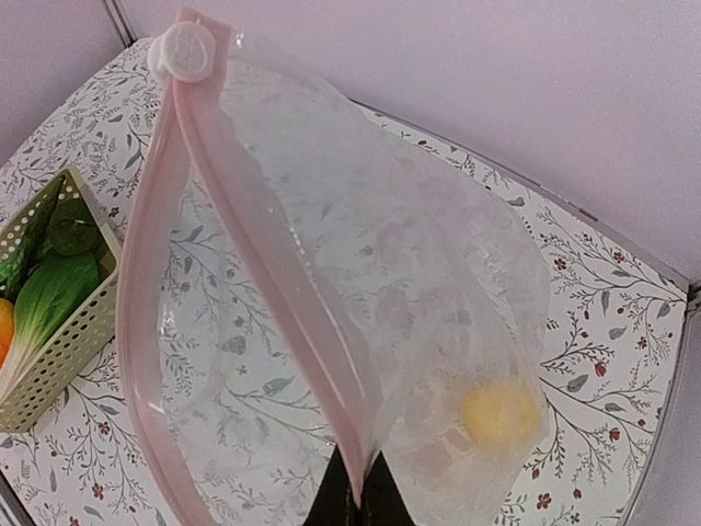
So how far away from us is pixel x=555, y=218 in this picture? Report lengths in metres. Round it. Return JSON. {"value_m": 0.41}
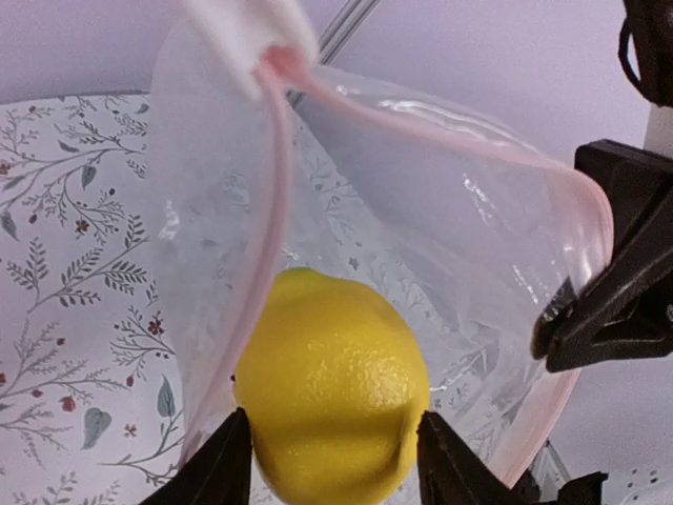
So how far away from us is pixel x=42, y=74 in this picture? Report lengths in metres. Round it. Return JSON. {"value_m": 0.28}
